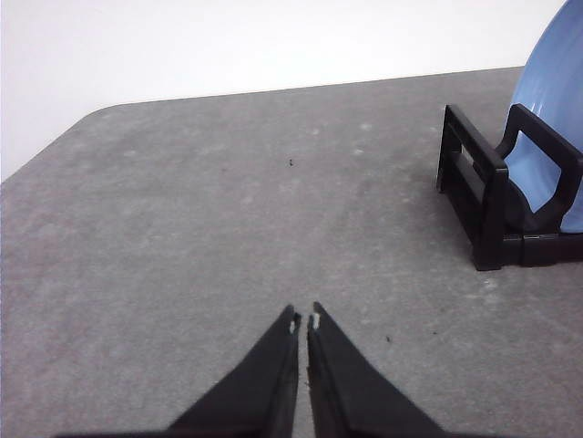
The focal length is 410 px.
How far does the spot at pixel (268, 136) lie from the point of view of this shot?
Its depth is about 0.539 metres.
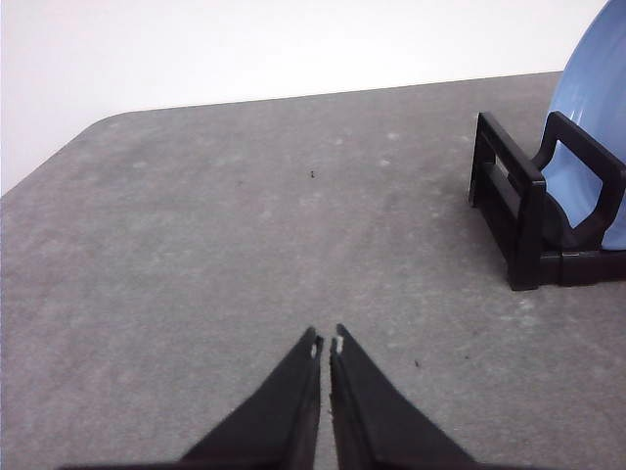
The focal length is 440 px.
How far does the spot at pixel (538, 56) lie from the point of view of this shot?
Its depth is about 0.667 metres.
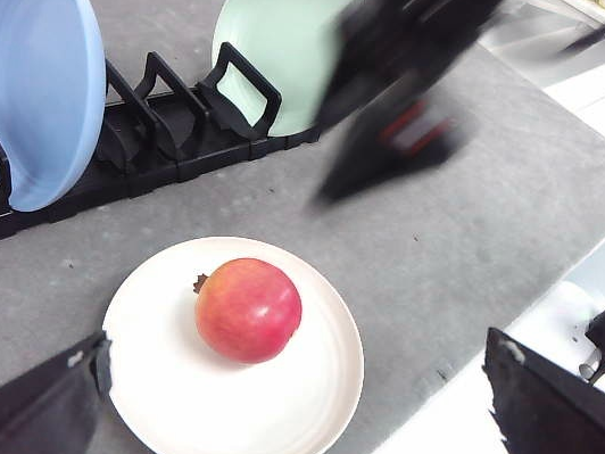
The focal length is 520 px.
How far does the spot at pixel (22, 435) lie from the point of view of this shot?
Its depth is about 0.086 metres.
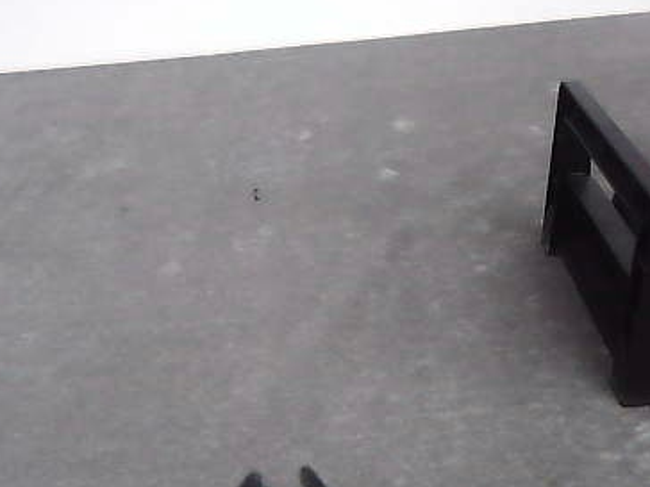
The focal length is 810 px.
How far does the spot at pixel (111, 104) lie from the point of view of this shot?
Its depth is about 0.629 metres.
